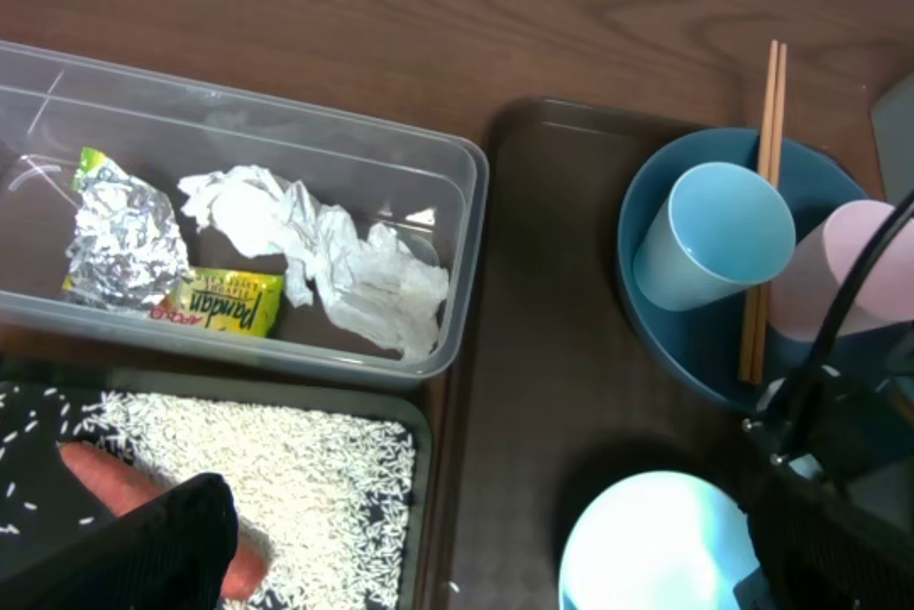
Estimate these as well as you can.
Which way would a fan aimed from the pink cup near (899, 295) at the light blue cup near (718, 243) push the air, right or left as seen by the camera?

left

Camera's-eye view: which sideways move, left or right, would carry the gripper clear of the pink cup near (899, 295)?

left

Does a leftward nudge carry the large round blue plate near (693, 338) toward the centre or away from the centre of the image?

toward the centre

